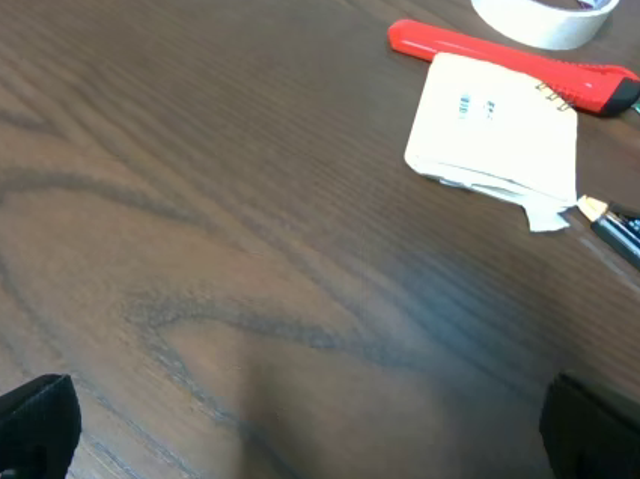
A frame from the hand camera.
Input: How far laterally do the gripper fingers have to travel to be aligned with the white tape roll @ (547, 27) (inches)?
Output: It comes to 5.7in right.
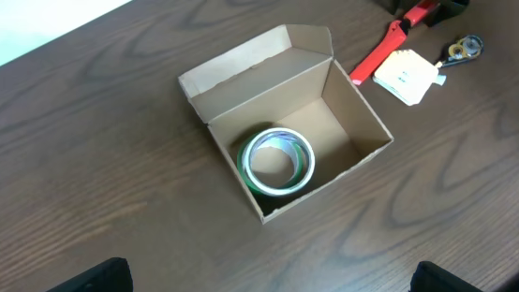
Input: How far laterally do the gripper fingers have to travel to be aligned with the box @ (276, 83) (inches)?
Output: It comes to 0.4in right.
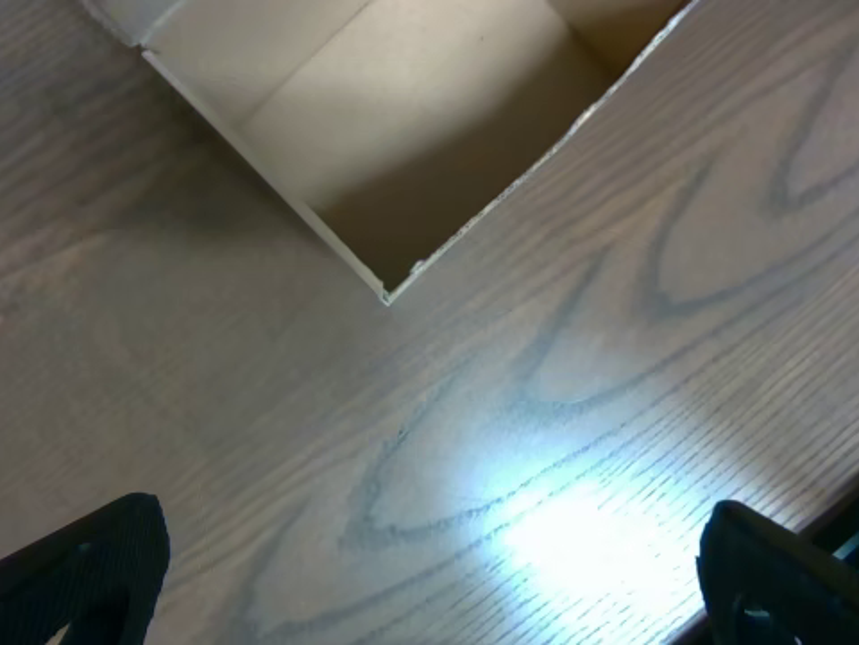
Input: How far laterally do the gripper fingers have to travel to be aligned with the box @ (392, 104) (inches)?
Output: It comes to 0.8in left.
